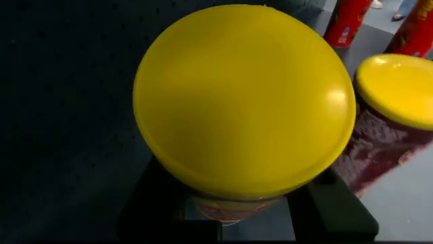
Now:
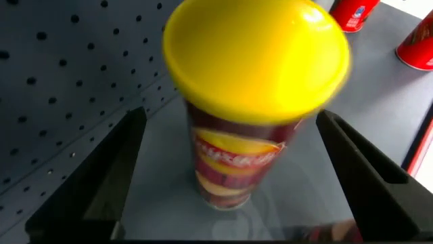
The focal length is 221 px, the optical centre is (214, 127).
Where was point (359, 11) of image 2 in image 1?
[346, 31]
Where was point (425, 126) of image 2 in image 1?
hidden
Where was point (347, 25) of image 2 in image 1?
[338, 42]
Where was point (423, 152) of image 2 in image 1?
hidden
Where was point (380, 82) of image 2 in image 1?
hidden
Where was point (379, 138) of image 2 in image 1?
hidden
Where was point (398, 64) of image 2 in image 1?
hidden
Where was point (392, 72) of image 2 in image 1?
hidden
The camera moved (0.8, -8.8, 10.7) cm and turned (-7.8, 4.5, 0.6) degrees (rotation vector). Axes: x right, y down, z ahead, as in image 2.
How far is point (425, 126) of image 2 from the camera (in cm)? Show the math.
In image 1: hidden, so can't triangulate
Estimated depth ≈ 30.4 cm
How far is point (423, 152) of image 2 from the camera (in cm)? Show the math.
In image 1: hidden, so can't triangulate
Estimated depth ≈ 28.6 cm
